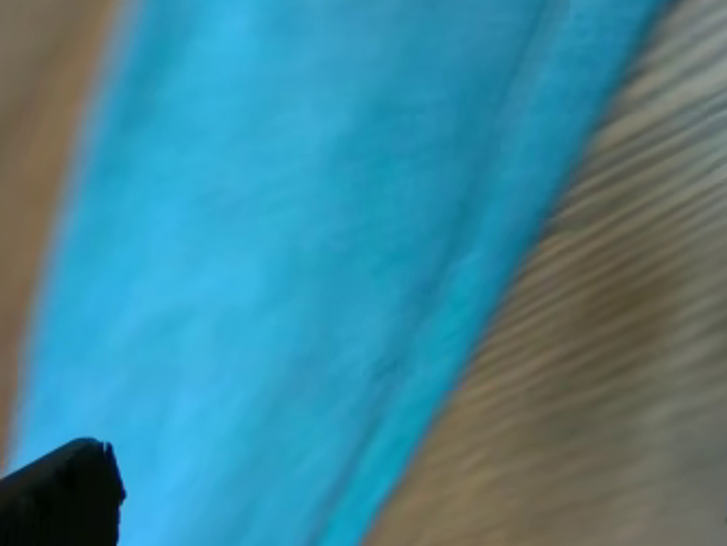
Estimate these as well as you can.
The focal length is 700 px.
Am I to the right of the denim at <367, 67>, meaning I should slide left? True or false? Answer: True.
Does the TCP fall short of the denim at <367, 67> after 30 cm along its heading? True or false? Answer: False.
